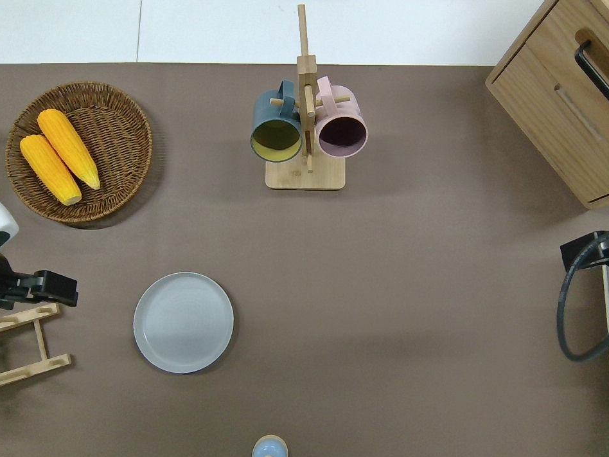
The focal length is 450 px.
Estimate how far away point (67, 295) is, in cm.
56.3
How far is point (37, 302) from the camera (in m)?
0.56
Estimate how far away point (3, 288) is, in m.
0.51
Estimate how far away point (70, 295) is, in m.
0.57
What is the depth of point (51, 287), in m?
0.54
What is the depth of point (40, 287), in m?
0.52
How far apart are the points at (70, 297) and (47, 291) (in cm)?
4.0
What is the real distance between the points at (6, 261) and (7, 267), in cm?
0.8
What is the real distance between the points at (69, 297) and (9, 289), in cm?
6.6
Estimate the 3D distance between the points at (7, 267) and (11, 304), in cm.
14.4
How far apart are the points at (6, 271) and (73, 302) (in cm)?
11.5
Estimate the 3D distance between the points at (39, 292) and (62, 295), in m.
0.03
